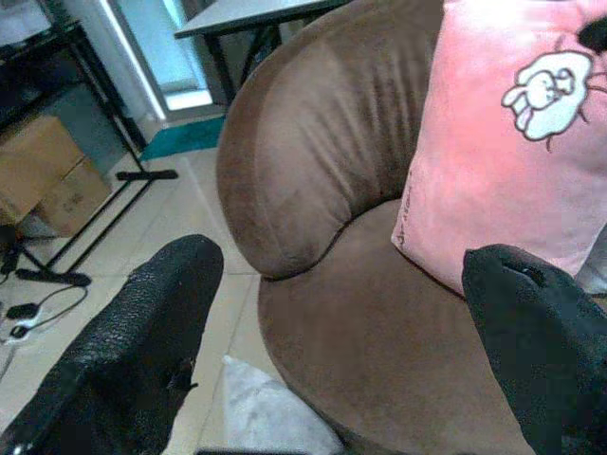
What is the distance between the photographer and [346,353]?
57.4 centimetres

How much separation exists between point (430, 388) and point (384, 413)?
6.9 cm

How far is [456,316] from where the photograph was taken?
55.8 centimetres

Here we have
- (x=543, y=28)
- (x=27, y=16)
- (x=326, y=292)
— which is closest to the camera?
(x=543, y=28)

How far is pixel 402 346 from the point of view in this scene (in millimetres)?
549

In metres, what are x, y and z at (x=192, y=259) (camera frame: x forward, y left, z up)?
(0.088, 0.026, -0.007)

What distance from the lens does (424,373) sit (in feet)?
1.702

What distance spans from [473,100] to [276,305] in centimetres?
45.5

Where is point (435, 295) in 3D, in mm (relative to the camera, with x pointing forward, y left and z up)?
(592, -193, -103)

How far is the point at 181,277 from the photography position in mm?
78

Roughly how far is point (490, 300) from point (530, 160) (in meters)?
0.373

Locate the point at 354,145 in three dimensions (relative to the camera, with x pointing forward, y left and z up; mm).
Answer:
(740, -86, 157)

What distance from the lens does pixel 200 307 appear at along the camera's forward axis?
0.083m

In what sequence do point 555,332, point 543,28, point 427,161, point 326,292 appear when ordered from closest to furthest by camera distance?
point 555,332 → point 543,28 → point 427,161 → point 326,292

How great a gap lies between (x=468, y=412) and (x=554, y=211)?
0.863ft

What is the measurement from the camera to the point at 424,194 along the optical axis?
518 mm

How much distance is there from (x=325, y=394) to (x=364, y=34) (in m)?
0.622

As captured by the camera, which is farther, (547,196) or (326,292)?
(326,292)

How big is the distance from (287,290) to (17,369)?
3.473 ft

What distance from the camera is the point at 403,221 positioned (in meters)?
0.582

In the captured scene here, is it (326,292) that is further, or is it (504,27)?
(326,292)

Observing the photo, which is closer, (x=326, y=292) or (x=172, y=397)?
(x=172, y=397)

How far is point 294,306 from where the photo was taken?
26.44 inches
